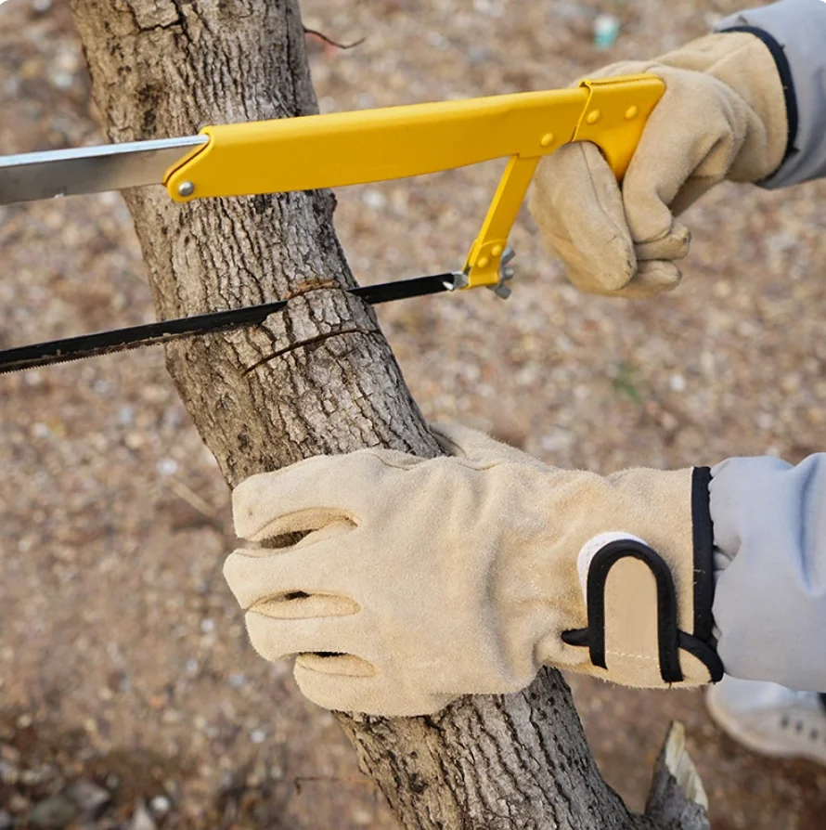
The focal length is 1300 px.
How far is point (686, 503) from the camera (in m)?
0.53
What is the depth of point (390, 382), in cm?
60.7
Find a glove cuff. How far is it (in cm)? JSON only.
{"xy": [650, 606], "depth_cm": 52.4}
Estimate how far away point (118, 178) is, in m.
0.54
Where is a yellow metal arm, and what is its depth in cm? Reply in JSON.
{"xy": [424, 149], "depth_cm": 58.3}
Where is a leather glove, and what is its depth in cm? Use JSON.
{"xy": [472, 575], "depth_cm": 53.0}
